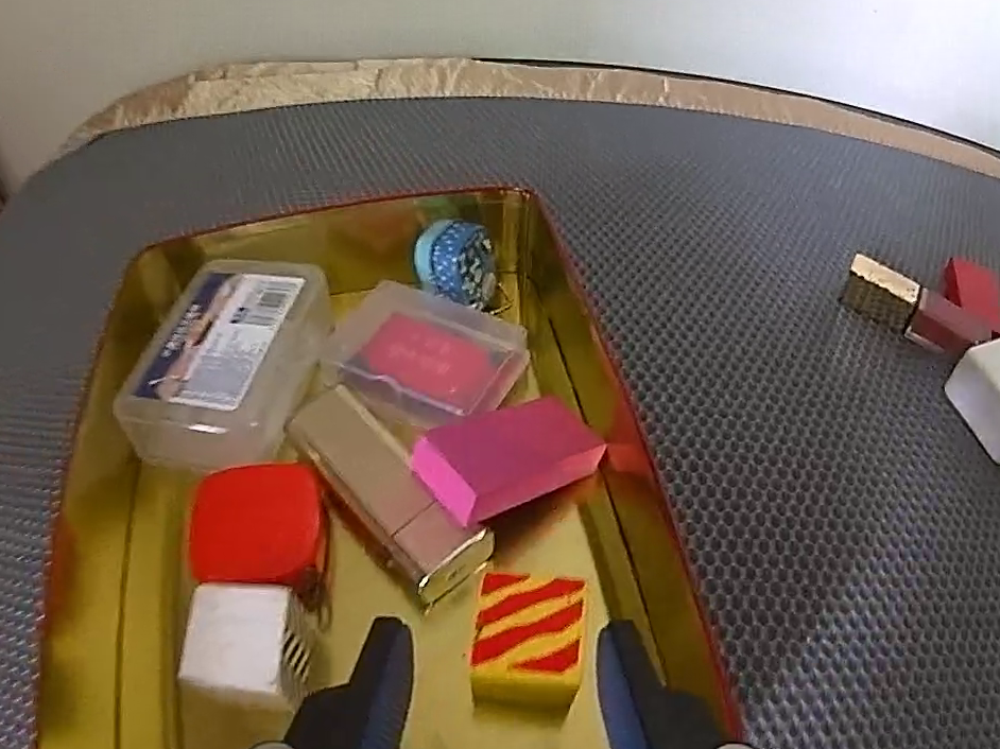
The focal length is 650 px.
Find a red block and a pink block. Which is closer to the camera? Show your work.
Red block: pixel (971, 293), depth ≈ 27.1 cm
Pink block: pixel (510, 457), depth ≈ 19.8 cm
Comparison: 19.8 < 27.1
Closer to the camera: pink block
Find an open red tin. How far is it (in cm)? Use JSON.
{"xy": [90, 473], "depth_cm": 18.3}
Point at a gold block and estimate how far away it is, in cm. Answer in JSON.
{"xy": [881, 293], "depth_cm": 26.6}
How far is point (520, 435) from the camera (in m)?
0.207
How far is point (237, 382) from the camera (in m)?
0.209
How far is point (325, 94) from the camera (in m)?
0.416
